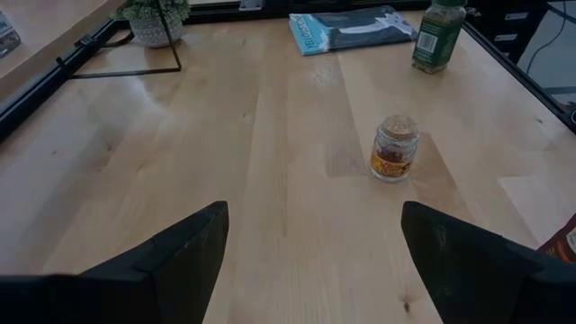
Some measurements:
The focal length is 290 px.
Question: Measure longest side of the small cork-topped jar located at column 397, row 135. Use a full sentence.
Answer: The physical length of the small cork-topped jar located at column 397, row 135 comes to roughly 0.066 m.

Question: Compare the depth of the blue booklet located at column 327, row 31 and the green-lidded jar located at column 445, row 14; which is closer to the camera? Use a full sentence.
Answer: In the comparison between the blue booklet located at column 327, row 31 and the green-lidded jar located at column 445, row 14, the closer to the camera is the green-lidded jar.

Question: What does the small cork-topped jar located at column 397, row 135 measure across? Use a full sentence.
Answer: The true width of the small cork-topped jar located at column 397, row 135 is 0.038 m.

